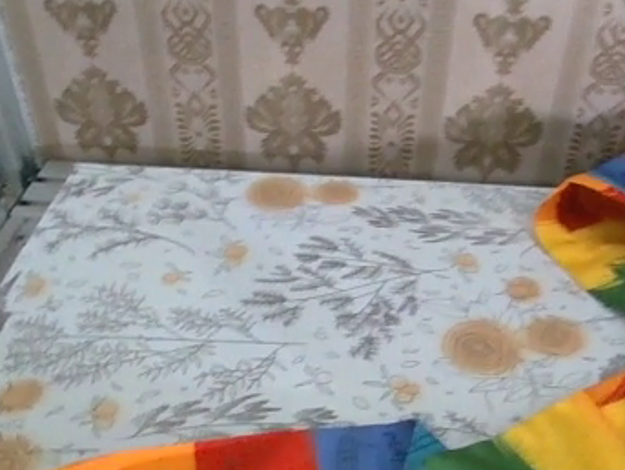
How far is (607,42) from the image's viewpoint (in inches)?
17.96

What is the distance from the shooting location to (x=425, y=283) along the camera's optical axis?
41.1 cm

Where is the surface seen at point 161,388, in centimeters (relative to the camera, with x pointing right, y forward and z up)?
(-7.5, 34.9, -7.7)

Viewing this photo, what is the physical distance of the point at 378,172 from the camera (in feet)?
1.744

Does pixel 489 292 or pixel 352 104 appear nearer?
pixel 489 292

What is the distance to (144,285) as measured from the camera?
0.410m

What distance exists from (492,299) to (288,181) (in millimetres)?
168

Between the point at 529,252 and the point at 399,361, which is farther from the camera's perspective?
the point at 529,252

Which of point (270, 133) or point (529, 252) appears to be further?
point (270, 133)

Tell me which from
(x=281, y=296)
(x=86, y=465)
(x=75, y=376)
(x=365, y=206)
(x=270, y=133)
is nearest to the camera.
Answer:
(x=86, y=465)

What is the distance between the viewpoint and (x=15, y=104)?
0.518m

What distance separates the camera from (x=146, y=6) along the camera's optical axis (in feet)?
1.551

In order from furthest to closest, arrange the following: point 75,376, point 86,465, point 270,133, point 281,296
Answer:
point 270,133, point 281,296, point 75,376, point 86,465

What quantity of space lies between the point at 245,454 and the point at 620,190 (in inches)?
10.69

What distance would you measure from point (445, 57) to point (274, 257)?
0.176 metres

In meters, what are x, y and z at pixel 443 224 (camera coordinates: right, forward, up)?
(0.084, 0.456, 0.006)

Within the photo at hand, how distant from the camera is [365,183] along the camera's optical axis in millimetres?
492

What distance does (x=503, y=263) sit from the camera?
0.426m

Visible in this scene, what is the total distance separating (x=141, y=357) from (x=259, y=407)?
0.071 metres

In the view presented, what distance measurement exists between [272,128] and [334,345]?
0.664ft

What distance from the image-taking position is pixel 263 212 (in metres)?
0.466

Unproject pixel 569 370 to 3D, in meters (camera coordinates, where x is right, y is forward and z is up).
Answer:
(0.132, 0.358, -0.070)

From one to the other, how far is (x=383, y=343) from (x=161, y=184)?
0.669 feet
